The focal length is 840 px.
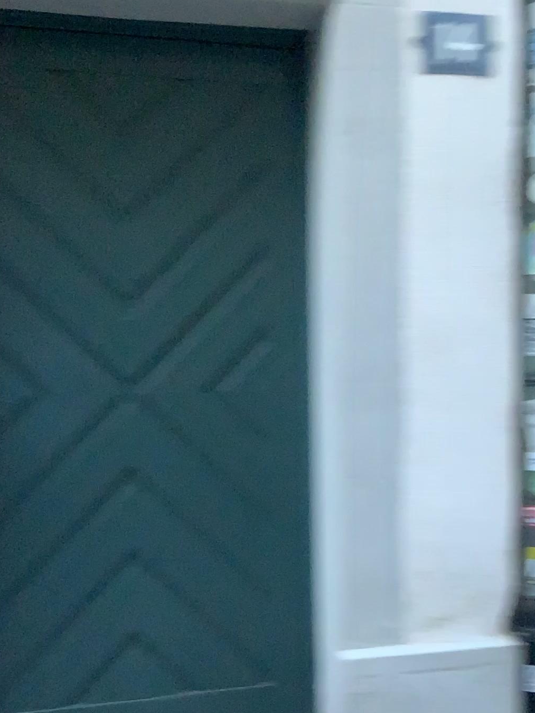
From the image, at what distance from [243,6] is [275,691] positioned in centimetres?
190

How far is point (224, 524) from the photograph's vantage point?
7.92 ft

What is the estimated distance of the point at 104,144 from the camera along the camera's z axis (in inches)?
92.9

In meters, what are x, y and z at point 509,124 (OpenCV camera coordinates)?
(0.68, -0.65, 2.40)

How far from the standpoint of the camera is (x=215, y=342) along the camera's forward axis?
2414 mm

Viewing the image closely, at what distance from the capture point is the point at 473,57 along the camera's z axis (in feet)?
7.54

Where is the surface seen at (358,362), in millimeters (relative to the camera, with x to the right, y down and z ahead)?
(256, 18, 2380)

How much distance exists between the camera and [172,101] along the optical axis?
2.40 metres

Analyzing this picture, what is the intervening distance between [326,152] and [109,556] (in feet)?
4.22

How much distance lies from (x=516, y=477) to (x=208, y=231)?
3.65 ft

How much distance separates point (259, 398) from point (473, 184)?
2.76 feet

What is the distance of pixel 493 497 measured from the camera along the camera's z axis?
2430 mm

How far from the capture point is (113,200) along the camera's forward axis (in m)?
2.36

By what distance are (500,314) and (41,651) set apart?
160cm

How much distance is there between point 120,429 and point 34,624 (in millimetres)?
583

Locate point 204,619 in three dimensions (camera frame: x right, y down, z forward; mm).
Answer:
(-183, 760, 2400)

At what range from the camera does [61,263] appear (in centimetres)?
232

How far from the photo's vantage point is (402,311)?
227cm
